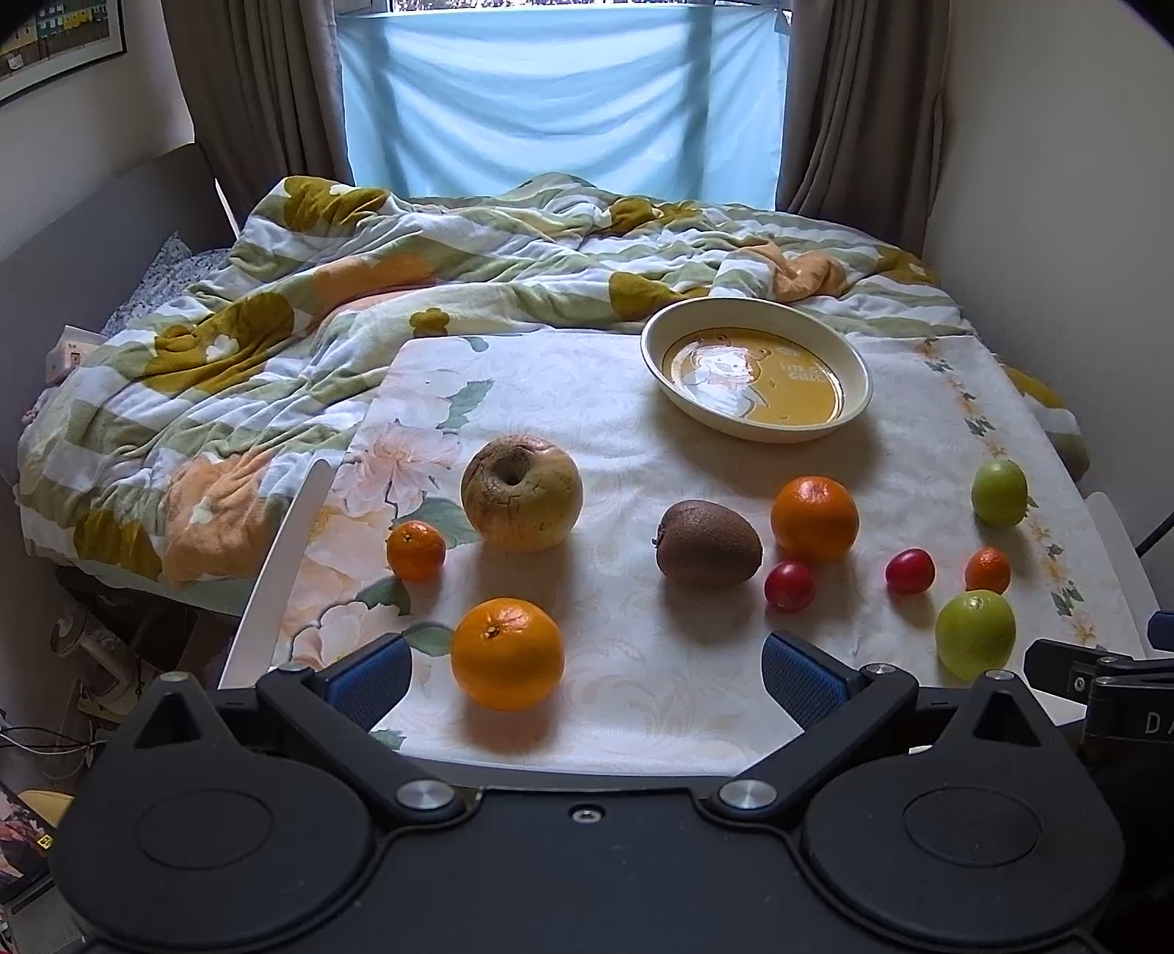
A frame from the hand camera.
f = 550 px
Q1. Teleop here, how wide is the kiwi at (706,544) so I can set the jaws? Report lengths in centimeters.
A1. 6.2 centimeters.

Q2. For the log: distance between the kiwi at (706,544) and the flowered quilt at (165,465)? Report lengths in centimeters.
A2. 80.1 centimeters.

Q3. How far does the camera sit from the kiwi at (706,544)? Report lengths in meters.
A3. 0.292 meters.

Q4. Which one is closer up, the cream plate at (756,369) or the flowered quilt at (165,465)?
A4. The cream plate.

